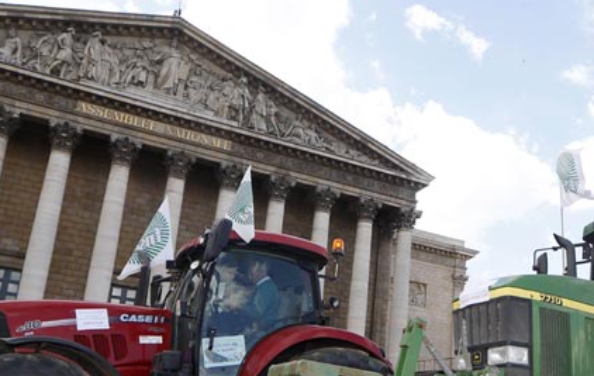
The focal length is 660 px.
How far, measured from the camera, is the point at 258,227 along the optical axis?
102ft

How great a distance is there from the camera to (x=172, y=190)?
91.9ft

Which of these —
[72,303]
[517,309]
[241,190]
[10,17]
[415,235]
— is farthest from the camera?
[415,235]

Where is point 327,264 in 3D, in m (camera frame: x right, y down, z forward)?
(0.39, 0.93, 7.96)

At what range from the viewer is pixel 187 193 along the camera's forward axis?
101ft

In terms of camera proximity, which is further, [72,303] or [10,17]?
[10,17]

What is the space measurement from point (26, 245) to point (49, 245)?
2414 millimetres

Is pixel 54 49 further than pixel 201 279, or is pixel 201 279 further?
pixel 54 49

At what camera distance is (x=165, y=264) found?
8.06 metres

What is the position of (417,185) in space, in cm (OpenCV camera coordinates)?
(619, -11, 3308)

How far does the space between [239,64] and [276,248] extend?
25.2 meters

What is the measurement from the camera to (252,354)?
21.9ft

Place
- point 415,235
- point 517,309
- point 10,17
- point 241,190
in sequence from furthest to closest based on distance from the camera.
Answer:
point 415,235 > point 10,17 > point 241,190 > point 517,309

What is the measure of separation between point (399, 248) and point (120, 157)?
44.2 feet

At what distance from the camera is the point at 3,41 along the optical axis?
91.5 feet

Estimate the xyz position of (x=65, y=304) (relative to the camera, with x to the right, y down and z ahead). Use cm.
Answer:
(-207, 108, 623)

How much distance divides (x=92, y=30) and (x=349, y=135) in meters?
12.1

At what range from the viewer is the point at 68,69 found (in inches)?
1114

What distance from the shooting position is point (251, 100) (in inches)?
1242

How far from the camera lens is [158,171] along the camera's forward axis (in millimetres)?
30625

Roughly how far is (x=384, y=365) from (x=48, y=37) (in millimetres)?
25671

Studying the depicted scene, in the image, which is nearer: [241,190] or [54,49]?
[241,190]

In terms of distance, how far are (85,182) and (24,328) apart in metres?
24.3
